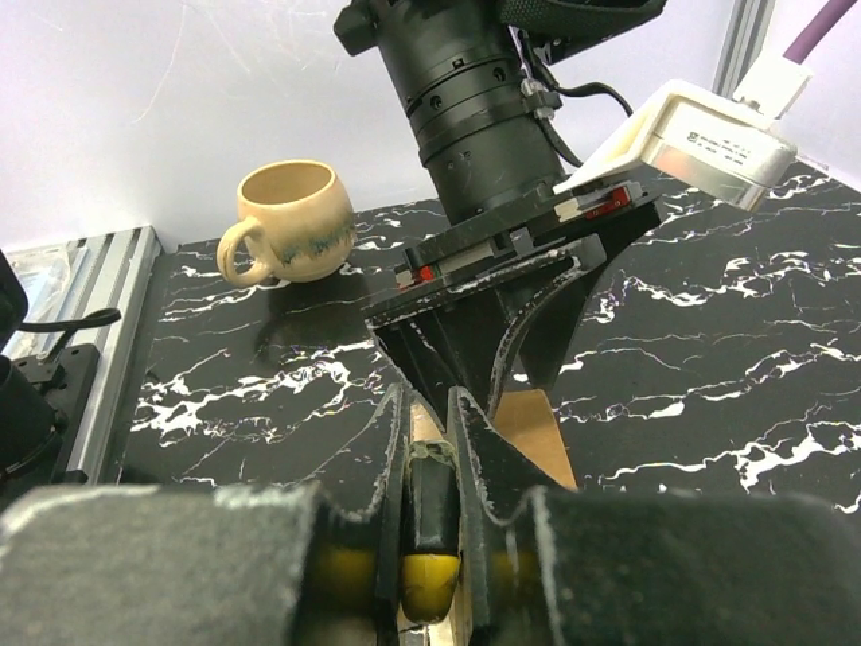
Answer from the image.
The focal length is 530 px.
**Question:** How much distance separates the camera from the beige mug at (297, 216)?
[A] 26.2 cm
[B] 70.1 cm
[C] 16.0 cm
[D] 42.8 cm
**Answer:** D

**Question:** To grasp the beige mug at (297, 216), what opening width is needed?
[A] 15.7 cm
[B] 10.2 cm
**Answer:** B

